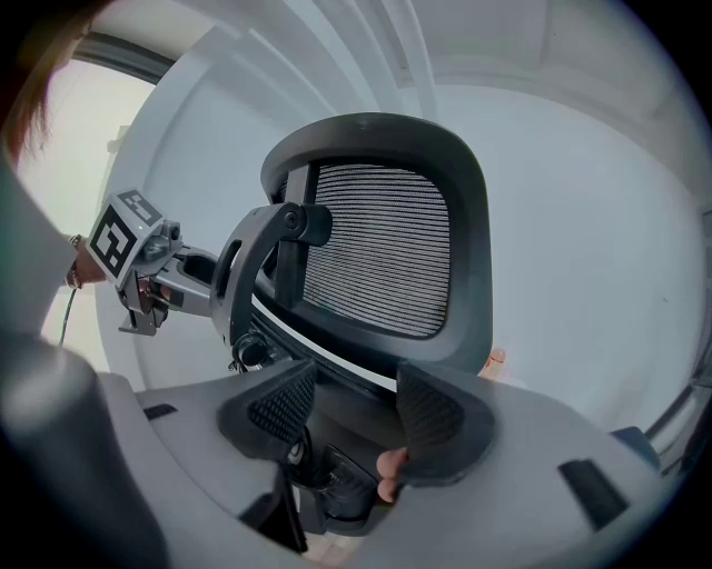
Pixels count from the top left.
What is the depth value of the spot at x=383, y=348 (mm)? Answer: 100
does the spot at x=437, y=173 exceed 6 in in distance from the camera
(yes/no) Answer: No
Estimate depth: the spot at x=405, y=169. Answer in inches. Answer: 3.9
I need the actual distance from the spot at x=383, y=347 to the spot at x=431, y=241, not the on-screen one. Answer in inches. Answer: 2.9
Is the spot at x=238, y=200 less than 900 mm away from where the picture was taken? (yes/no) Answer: Yes
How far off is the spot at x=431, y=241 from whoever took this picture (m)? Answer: 0.103
